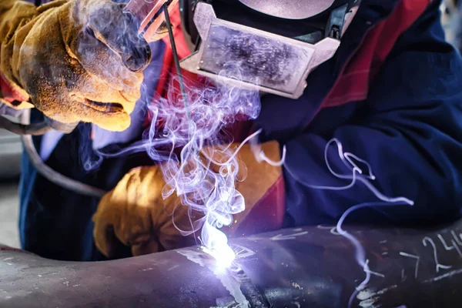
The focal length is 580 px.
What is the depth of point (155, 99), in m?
0.906
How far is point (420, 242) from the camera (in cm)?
73.8
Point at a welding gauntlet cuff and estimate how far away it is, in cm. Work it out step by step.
Position in the image: (164, 215)
Endpoints: (95, 229), (281, 175)
Size in pixels = √((281 - 95)² + (229 - 175)²) = 194 px
True size ≈ 28.0 cm
Depth = focal length · true size / size in pixels = 580 · 28.0 / 194 = 83.7 cm
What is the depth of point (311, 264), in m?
0.683
